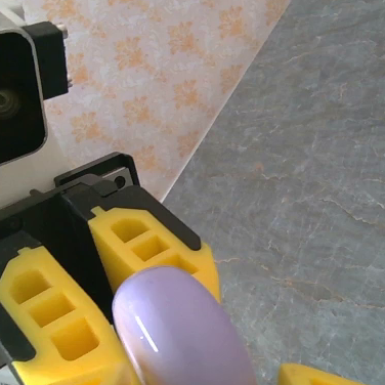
**Question:** Distance of the case near (183, 369) from the gripper fingertips? Use cm. Answer in a sentence.
**Answer:** The separation between the fingertips and the case near (183, 369) measures 1.8 cm.

